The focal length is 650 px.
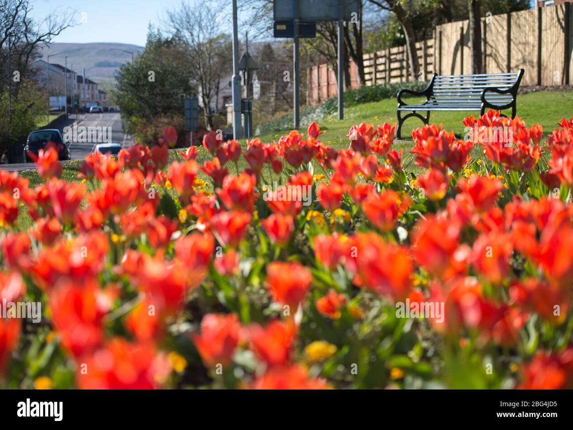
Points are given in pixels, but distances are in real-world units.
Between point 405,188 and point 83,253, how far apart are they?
92.0 inches

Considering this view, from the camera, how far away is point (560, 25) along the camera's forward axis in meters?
18.4

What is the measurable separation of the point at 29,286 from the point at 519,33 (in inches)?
821

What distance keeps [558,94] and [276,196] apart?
51.0 feet

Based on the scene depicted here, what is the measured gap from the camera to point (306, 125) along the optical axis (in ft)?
75.7

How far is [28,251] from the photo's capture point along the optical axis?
2003 millimetres

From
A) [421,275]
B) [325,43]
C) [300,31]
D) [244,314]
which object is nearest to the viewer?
[244,314]

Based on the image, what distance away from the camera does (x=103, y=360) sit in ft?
3.66

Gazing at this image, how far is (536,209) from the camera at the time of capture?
6.22ft

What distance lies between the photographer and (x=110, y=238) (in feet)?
8.85

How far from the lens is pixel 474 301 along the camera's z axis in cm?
127

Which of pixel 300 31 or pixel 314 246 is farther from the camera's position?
pixel 300 31

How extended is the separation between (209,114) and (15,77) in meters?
19.1

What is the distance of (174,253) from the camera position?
2905 millimetres

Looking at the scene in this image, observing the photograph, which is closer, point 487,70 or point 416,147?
point 416,147

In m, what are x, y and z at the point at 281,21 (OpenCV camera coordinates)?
(-0.13, -4.98, 16.75)

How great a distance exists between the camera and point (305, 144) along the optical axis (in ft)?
11.9

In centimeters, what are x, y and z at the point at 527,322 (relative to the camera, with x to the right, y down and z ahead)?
(72, 32, 193)

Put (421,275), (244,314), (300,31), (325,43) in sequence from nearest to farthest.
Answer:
(244,314) < (421,275) < (300,31) < (325,43)

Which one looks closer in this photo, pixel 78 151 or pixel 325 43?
pixel 325 43

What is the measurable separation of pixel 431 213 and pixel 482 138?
105 centimetres

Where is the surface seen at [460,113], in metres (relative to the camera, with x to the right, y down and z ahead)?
(4.10, -2.40, 15.32)

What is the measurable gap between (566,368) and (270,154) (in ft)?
7.59
